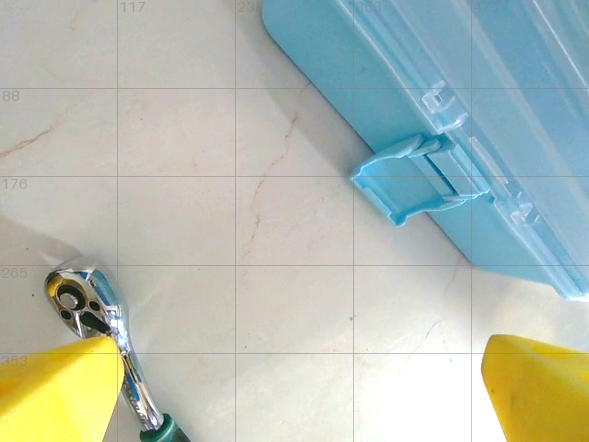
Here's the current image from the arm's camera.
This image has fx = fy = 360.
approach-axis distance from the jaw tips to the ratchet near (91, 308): 5.3 cm.
